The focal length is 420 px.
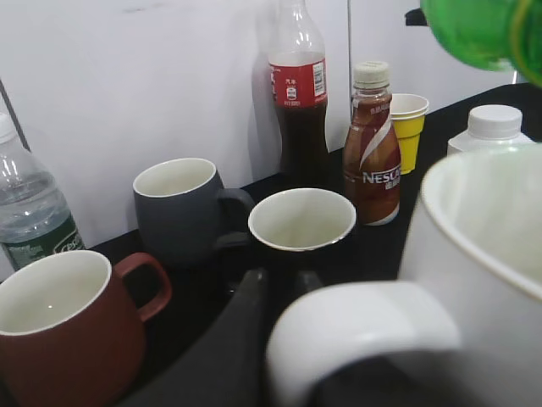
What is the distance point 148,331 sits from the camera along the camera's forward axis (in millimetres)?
321

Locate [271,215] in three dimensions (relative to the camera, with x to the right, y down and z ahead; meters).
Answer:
(0.000, 0.020, 0.319)

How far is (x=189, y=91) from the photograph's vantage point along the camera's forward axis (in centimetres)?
43.0

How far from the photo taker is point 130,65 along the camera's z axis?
0.390 meters

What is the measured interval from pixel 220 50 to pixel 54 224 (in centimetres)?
23.1

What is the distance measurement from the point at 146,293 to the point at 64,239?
80mm

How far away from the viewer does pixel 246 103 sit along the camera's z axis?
470 millimetres

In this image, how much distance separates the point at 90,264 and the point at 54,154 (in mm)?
146

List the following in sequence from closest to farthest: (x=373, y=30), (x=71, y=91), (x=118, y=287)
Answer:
(x=118, y=287)
(x=71, y=91)
(x=373, y=30)

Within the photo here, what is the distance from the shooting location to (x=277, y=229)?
32.1cm

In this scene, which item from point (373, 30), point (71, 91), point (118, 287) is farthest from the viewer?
point (373, 30)

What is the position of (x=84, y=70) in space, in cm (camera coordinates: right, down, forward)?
(-16.5, -10.5, 37.1)

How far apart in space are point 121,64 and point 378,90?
0.235 m

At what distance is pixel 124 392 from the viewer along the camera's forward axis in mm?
273

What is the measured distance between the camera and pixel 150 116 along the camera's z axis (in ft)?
1.371

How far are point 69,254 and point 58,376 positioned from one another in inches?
3.18

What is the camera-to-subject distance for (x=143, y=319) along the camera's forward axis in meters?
0.315

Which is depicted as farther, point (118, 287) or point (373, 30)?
point (373, 30)

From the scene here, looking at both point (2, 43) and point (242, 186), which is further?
point (242, 186)

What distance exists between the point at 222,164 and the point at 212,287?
17.1cm

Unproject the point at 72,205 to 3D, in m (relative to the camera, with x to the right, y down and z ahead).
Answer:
(-0.193, 0.016, 0.408)

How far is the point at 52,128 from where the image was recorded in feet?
1.229
